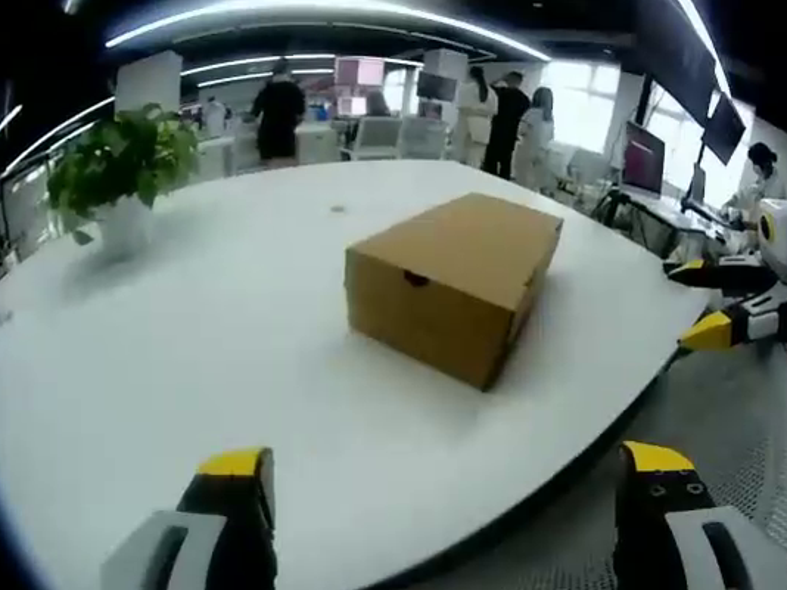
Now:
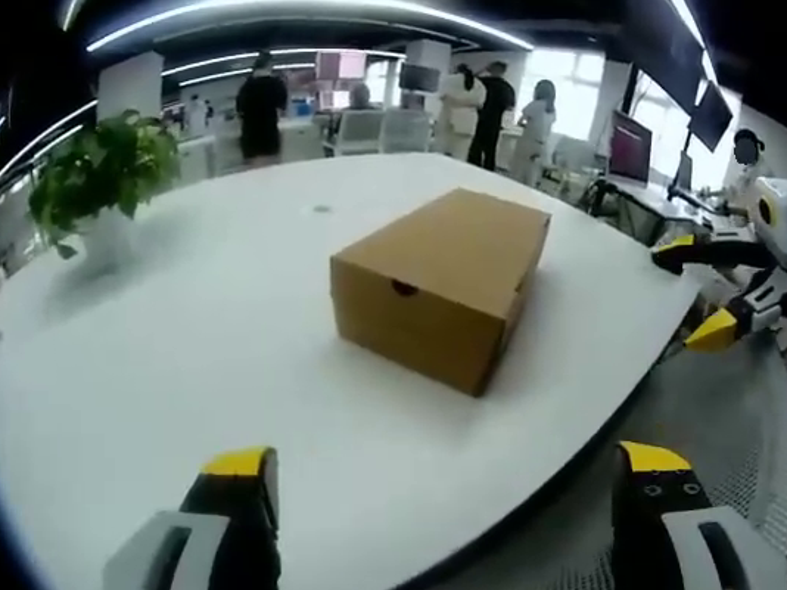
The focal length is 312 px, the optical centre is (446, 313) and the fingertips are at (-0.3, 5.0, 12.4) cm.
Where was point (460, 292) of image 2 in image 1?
[471, 284]
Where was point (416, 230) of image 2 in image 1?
[430, 228]
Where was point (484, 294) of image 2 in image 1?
[494, 287]
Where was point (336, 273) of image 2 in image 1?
[351, 264]
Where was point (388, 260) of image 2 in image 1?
[401, 253]
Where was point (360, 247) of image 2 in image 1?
[375, 240]
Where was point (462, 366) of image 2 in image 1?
[471, 360]
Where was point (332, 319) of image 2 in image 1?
[345, 311]
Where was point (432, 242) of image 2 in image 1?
[445, 238]
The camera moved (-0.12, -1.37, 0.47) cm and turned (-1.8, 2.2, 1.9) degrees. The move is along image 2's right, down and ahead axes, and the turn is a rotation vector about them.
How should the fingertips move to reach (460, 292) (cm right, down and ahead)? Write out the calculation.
In image 1: (471, 284)
Lens distortion: small
Corrected for the turn = (471, 284) rotated by (1.8, -2.2, -1.9) degrees = (458, 274)
Disparity in y = 274 − 292 = -18 px
Pixels from centre = 274 − 313 = -39 px
Depth = (focal length × move down − pixels from centre × move ahead) ÷ disparity = (312 × (-1.37) − (-39) × 0.47) ÷ (-18) = (-427.44 − (-18.33)) ÷ (-18) = -409.11 ÷ (-18) = 22.7 cm
Right of the camera = (x − centre x) × depth ÷ focal length = (460 − 446) × 22.7 ÷ 312 = 1.0 cm
Down from the camera = (y − centre y) × depth ÷ focal length = (292 − 313) × 22.7 ÷ 312 = -1.5 cm
Offset = (right, down, depth) − fingertips = (1.0, -1.5, 22.7) − (-0.3, 5.0, 12.4) = (1.3, -6.5, 10.3) cm
Would closing now pinch that exact spot? no
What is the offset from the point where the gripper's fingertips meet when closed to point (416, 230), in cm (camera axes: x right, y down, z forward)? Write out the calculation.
In image 1: (430, 228)
Lens distortion: small
Corrected for the turn = (430, 228) rotated by (1.8, -2.2, -1.9) degrees = (415, 218)
Disparity in y = 218 − 230 = -12 px
Pixels from centre = 218 − 313 = -95 px
Depth = (focal length × move down − pixels from centre × move ahead) ÷ disparity = (312 × (-1.37) − (-95) × 0.47) ÷ (-12) = (-427.44 − (-44.65)) ÷ (-12) = -382.79 ÷ (-12) = 31.9 cm
Right of the camera ≈ -3.1 cm
Down from the camera ≈ -8.7 cm
Offset = (right, down, depth) − fingertips = (-3.1, -8.7, 31.9) − (-0.3, 5.0, 12.4) = (-2.8, -13.7, 19.5) cm
Would closing now pinch that exact spot? no
